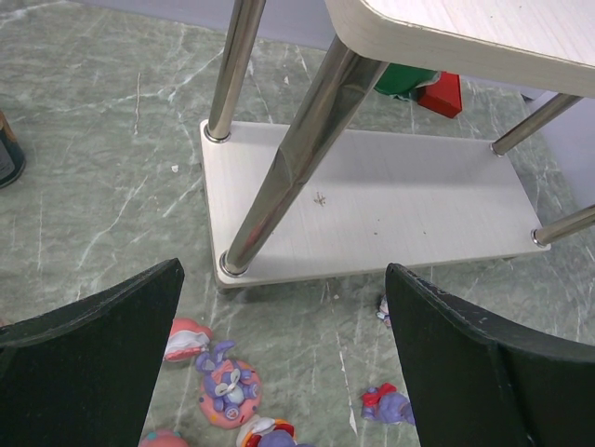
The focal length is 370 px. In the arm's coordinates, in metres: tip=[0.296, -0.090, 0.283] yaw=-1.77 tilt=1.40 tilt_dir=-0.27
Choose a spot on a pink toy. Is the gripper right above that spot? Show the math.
Pink toy: at (189, 340)
Going straight down, the gripper lands at: (209, 350)
Offset right in the picture ≈ -0.017 m
Offset up in the picture ≈ 0.009 m
Picture right, in the arm's axes = (cos(yaw), sin(yaw)) = (cos(-1.77), sin(-1.77)) = (-0.198, -0.980)
Picture up, in the arm's axes = (-sin(yaw), cos(yaw)) = (0.980, -0.198)
Move = offset right × picture right + offset up × picture up = -0.017 × (-0.198, -0.980) + 0.009 × (0.980, -0.198) = (0.012, 0.015) m
New position = tip + move = (0.296, -0.090) + (0.012, 0.015) = (0.308, -0.075) m
Distance to move = √(0.012² + 0.015²) = 0.019 m
Lined up (within 0.02 m)? 0.019 < 0.02, so yes
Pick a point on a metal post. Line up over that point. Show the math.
Metal post: at (246, 14)
Going straight down, the gripper lands at: (209, 350)
Offset right in the picture ≈ -0.023 m (as if seen from straight overhead; perspective puts the point's pixel right of the landing spot)
Offset up in the picture ≈ 0.228 m
Picture right, in the arm's axes = (cos(yaw), sin(yaw)) = (cos(-1.77), sin(-1.77)) = (-0.198, -0.980)
Picture up, in the arm's axes = (-sin(yaw), cos(yaw)) = (0.980, -0.198)
Move = offset right × picture right + offset up × picture up = -0.023 × (-0.198, -0.980) + 0.228 × (0.980, -0.198) = (0.228, -0.023) m
New position = tip + move = (0.296, -0.090) + (0.228, -0.023) = (0.524, -0.113) m
Distance to move = √(0.228² + (-0.023)²) = 0.229 m
Lined up to begin with (within 0.02 m)? 0.229 ≥ 0.02, so no
